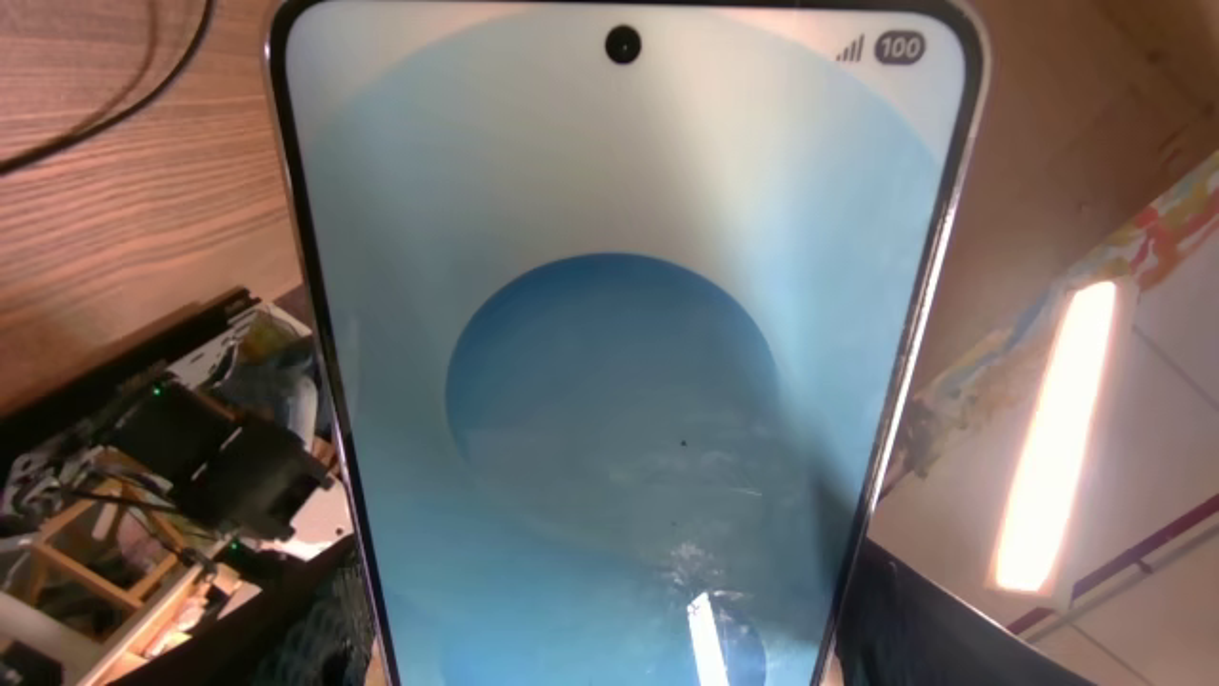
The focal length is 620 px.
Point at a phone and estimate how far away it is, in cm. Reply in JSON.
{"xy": [623, 191], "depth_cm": 6.7}
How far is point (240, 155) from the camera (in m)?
0.414
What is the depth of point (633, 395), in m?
0.077
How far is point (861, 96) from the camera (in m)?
0.063
